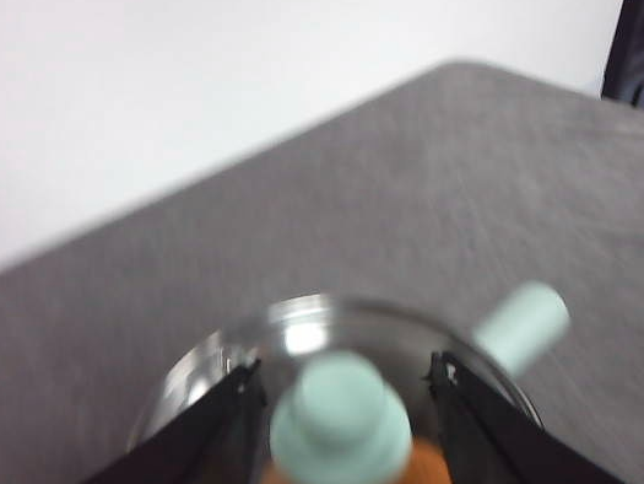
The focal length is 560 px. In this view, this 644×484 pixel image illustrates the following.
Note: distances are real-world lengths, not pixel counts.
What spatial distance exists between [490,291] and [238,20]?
364mm

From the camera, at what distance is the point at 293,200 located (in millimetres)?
577

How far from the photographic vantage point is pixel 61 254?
526 millimetres

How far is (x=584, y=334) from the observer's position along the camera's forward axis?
42.9cm

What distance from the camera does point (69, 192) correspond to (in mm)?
533

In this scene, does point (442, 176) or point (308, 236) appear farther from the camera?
point (442, 176)

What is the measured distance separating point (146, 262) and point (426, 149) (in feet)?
1.097

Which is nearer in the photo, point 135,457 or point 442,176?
point 135,457

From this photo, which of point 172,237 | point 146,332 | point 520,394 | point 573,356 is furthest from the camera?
point 172,237

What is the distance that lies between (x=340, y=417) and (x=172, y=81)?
45.5cm

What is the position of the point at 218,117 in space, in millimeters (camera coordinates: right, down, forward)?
(-111, -134, 607)

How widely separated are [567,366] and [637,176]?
289mm

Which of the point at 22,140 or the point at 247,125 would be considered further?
the point at 247,125

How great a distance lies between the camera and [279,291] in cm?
47.8

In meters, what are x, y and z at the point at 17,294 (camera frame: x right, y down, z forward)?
(-0.258, 0.044, 0.490)

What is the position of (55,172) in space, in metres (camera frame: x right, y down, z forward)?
(-0.238, -0.062, 0.515)

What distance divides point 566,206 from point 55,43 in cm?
48.7

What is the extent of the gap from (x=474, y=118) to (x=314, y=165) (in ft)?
0.738

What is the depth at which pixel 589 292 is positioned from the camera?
462 mm

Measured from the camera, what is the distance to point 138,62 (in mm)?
518

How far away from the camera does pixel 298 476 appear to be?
18.7 cm

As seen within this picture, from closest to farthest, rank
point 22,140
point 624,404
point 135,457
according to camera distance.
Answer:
1. point 135,457
2. point 624,404
3. point 22,140

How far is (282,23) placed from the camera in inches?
23.87
